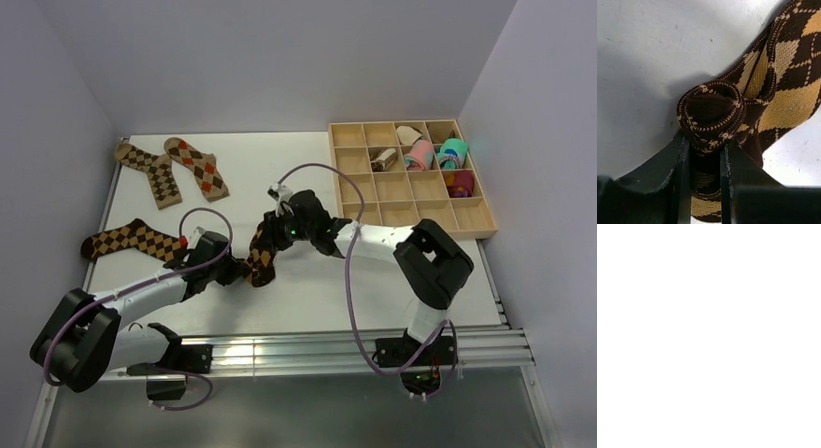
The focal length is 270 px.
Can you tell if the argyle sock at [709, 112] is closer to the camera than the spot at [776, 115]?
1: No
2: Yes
2
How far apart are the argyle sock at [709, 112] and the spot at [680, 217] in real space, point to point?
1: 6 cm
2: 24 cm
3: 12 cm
1
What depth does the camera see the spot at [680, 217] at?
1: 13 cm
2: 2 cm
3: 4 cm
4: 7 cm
4
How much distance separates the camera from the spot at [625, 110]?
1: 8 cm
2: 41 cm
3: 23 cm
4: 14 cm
4
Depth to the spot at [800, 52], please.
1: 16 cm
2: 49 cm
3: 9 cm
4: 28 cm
1
